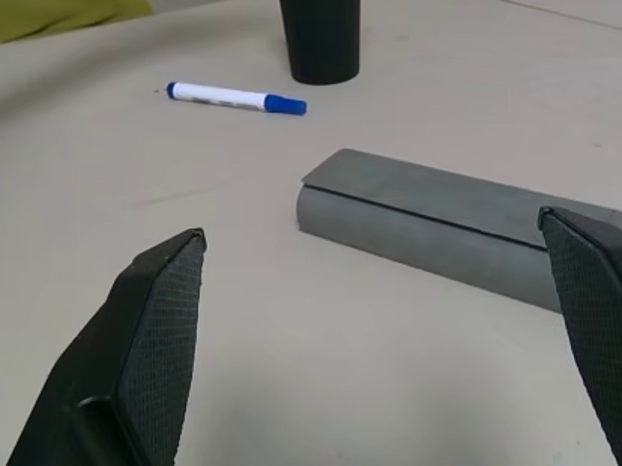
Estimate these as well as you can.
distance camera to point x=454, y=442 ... 22 centimeters
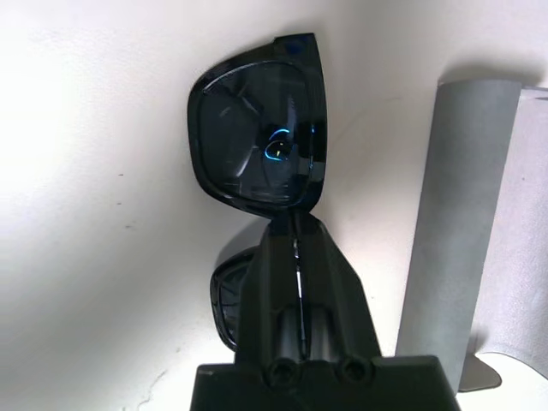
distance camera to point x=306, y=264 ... 10 centimeters
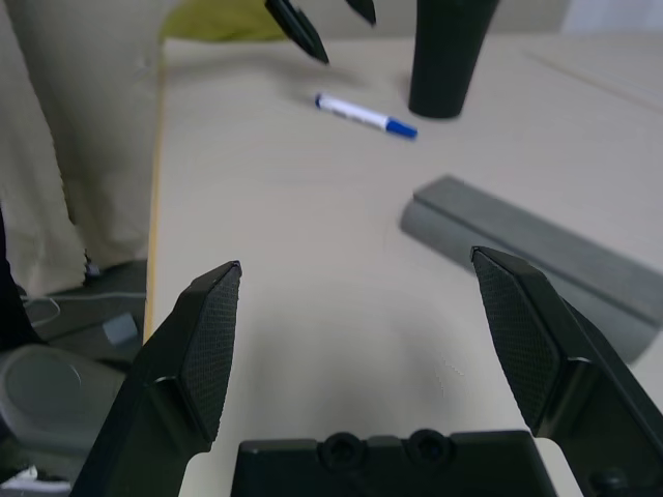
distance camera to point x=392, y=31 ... 111 centimeters
